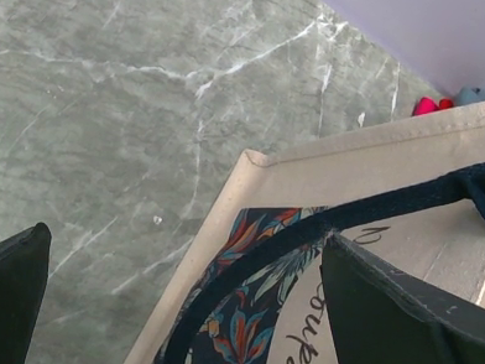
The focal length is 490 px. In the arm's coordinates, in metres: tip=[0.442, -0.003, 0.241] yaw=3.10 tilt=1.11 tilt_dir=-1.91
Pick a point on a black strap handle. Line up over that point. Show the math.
Black strap handle: at (303, 237)
Going straight down, the gripper lands at: (35, 246)
Error right in the image ≈ 0.095 m
Error up in the image ≈ 0.005 m
Image right, in the arm's axes = (cos(yaw), sin(yaw)) = (cos(3.10), sin(3.10)) = (-0.999, 0.042)
Image up, in the arm's axes = (-sin(yaw), cos(yaw)) = (-0.042, -0.999)
Move = error right * image right + error up * image up = 0.095 * (-0.999, 0.042) + 0.005 * (-0.042, -0.999) = (-0.095, -0.001) m
New position = tip + move = (0.442, -0.003) + (-0.095, -0.001) = (0.347, -0.004) m
Length of the move = sqrt((-0.095)^2 + (-0.001)^2) = 0.095 m
Already lined up (within 0.02 m)? 0.095 >= 0.02, so no
